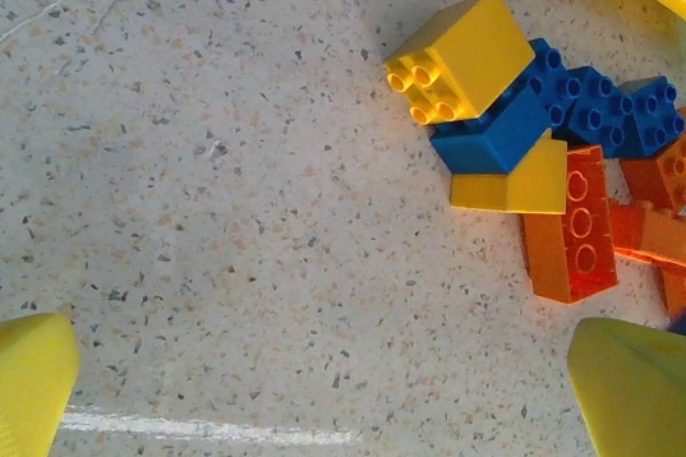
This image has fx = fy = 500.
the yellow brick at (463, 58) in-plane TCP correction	right: 4.9 cm and up: 2.5 cm
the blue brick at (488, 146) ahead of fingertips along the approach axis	9.5 cm
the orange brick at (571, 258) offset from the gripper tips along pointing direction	10.2 cm
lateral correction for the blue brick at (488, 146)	right: 6.0 cm
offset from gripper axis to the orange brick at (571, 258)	right: 10.6 cm and down: 6.0 cm
